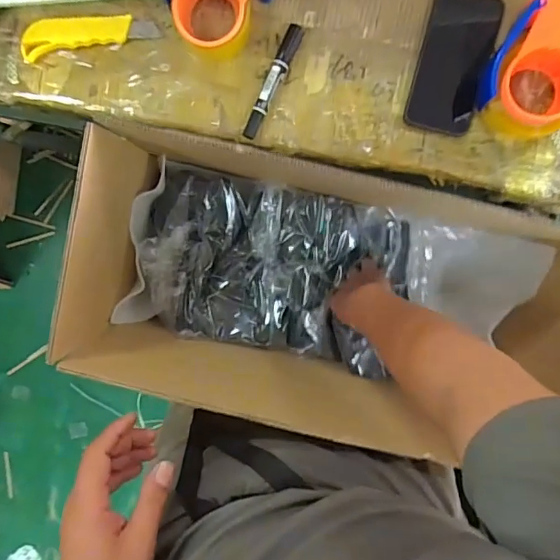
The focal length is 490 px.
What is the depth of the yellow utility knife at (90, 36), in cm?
58.3
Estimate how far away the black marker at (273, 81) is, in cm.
58.9
